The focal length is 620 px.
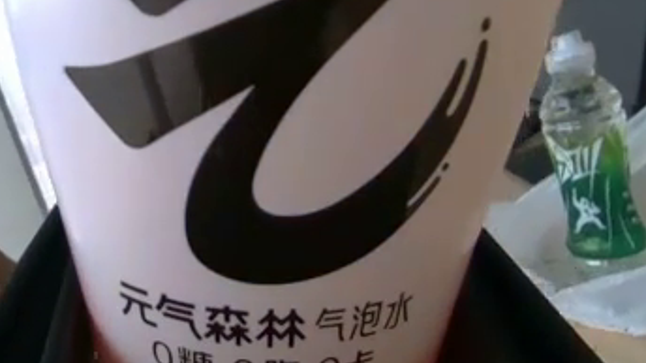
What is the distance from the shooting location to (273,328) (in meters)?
0.073

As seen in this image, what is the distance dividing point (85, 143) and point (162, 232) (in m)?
0.013

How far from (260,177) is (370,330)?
0.088 ft

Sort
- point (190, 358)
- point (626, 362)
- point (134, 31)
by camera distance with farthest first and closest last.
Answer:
1. point (626, 362)
2. point (190, 358)
3. point (134, 31)

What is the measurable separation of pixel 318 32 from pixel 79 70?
0.079ft

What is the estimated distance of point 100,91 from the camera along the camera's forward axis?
0.060 metres

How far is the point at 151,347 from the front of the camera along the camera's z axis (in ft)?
0.253

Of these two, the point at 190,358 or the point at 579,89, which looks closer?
the point at 190,358

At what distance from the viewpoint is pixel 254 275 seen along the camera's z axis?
2.74 inches

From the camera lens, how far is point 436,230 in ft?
0.246

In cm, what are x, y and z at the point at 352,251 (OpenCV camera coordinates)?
(0.3, 0.8, 7.0)

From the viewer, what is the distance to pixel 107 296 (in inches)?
3.01

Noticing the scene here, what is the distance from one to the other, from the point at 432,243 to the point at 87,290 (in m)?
0.046

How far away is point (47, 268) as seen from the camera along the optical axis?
0.088m

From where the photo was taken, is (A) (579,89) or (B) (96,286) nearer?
(B) (96,286)

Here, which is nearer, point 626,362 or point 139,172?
point 139,172

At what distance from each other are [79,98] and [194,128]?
13 mm

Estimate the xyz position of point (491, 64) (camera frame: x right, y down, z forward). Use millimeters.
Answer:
(16, -11, 66)

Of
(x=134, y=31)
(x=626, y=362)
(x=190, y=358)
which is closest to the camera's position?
(x=134, y=31)

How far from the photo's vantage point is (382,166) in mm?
66

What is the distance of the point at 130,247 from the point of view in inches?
2.73

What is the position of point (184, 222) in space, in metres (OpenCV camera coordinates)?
(-0.015, 0.005, 0.066)
